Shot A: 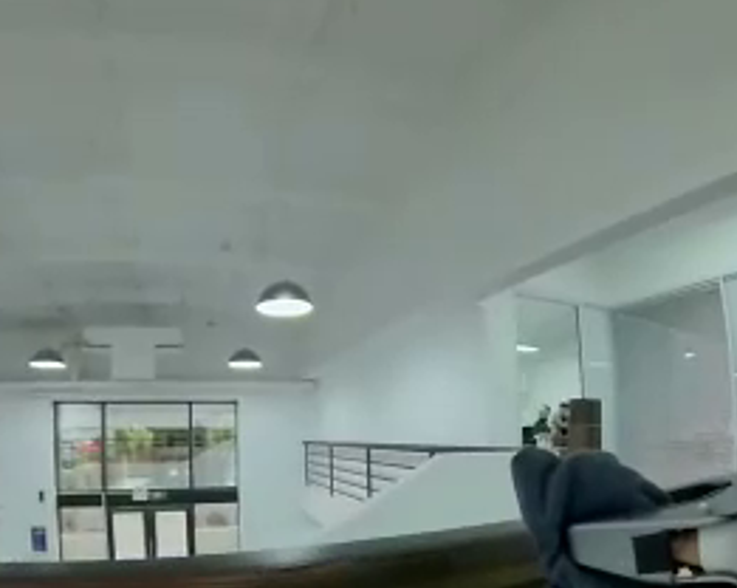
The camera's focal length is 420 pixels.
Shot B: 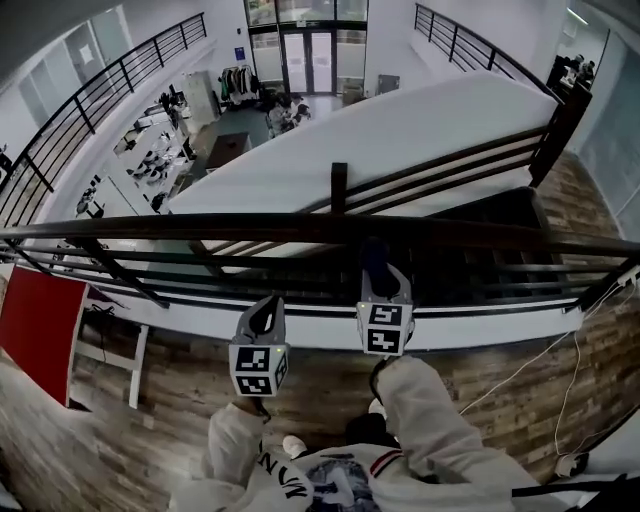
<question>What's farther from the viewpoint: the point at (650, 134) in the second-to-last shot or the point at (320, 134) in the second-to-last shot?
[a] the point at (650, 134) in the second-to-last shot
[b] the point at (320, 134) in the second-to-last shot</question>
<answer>[b]</answer>
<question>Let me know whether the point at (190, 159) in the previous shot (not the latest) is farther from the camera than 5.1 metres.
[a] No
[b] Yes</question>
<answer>[a]</answer>
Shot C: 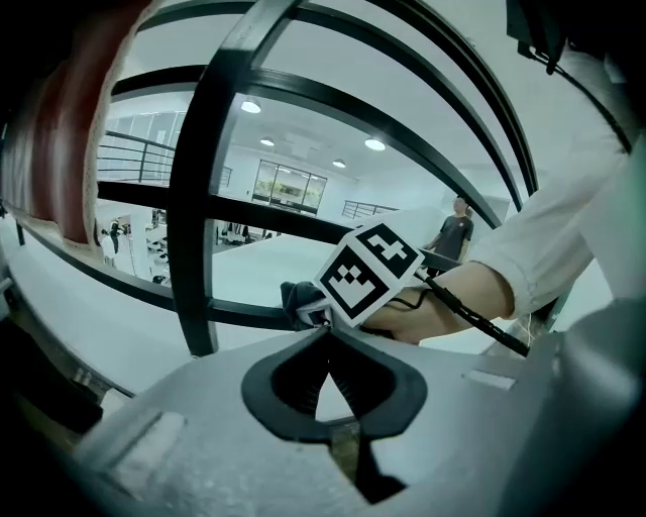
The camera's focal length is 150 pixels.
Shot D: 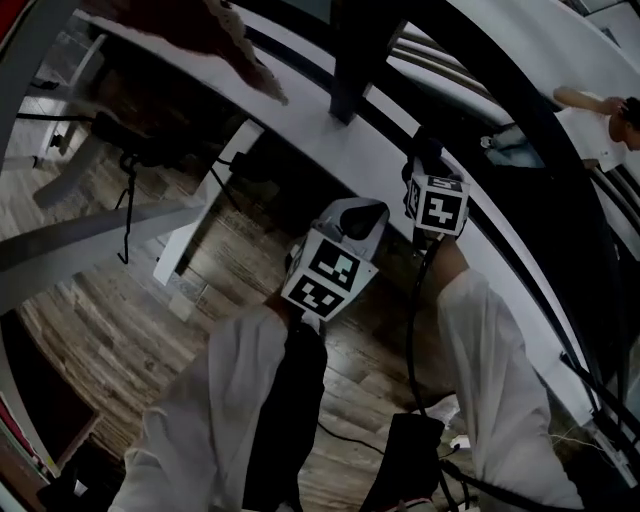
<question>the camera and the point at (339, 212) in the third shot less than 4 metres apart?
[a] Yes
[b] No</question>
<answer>[b]</answer>
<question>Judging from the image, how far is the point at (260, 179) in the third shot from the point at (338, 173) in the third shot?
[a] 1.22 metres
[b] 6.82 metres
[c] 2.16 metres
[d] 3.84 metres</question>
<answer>[d]</answer>
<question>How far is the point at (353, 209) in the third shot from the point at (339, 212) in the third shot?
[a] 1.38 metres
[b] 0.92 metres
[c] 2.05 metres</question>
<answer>[a]</answer>
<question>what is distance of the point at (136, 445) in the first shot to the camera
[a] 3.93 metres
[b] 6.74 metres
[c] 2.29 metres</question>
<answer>[b]</answer>
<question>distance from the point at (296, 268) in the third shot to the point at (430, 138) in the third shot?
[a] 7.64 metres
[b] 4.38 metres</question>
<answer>[b]</answer>
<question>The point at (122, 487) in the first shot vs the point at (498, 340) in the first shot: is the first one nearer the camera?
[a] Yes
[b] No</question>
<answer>[b]</answer>
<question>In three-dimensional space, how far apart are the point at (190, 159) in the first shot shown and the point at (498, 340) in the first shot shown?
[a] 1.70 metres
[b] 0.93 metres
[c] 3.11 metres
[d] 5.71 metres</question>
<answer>[c]</answer>
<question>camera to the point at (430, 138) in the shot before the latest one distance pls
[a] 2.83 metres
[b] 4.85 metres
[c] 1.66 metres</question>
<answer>[a]</answer>
